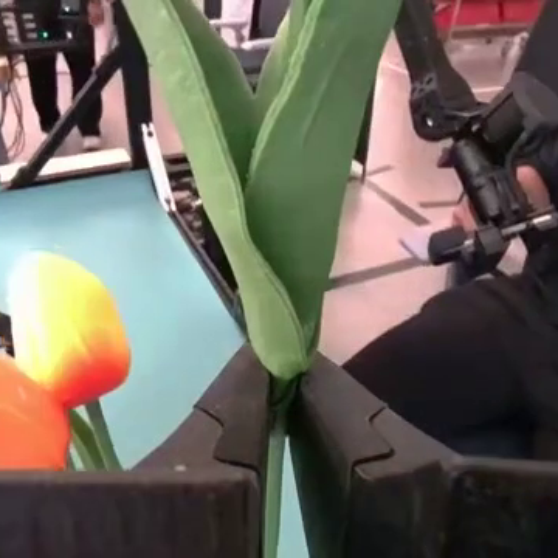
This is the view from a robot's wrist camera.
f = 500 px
The orange-yellow tulip located at x=67, y=330 — real length?
Estimated 4.5 centimeters.
Check whether the width of the orange-yellow tulip located at x=67, y=330 is under 1.4 centimeters.
no
If I'm looking through this camera, how far away is the orange-yellow tulip located at x=67, y=330?
Approximately 13.5 centimeters.
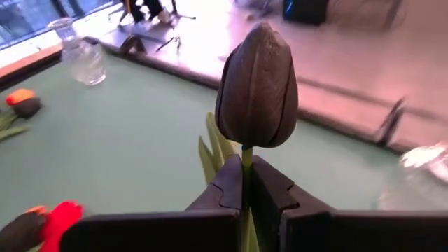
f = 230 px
The dark tulip located at x=255, y=113 — real length?
Estimated 4.5 centimeters.
Check whether the width of the dark tulip located at x=255, y=113 is under 7 centimeters.
yes
If I'm looking through this camera, how far away is the dark tulip located at x=255, y=113?
Approximately 8.4 centimeters.
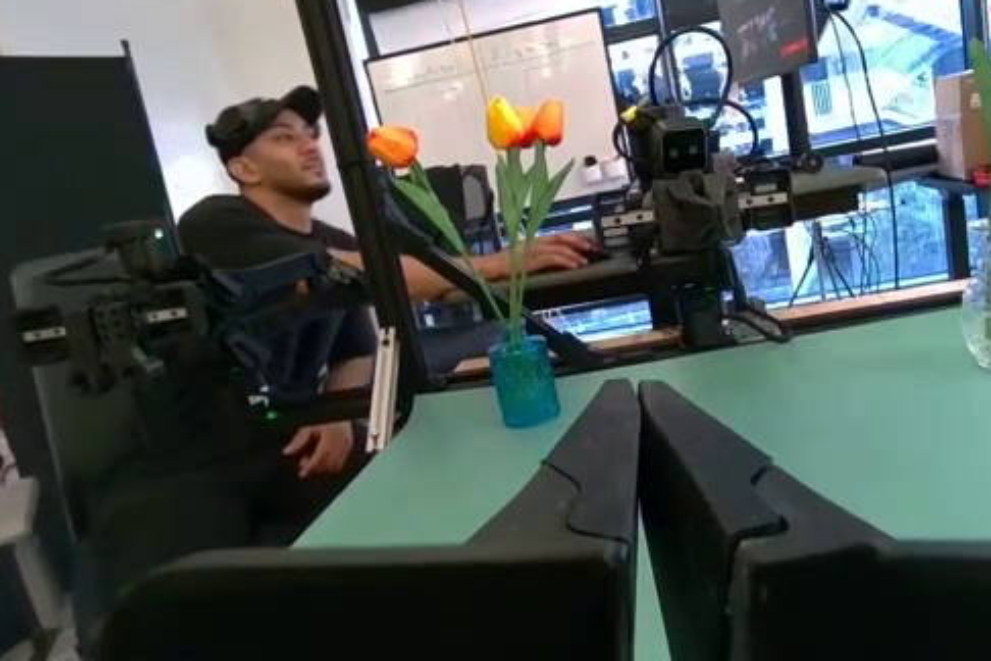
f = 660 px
The blue vase — real length?
Estimated 8.7 centimeters.
Check whether the width of the blue vase is under 10 centimeters.
yes
If I'm looking through this camera, how far away is the yellow-orange tulip located at x=504, y=129?
Approximately 59.2 centimeters.
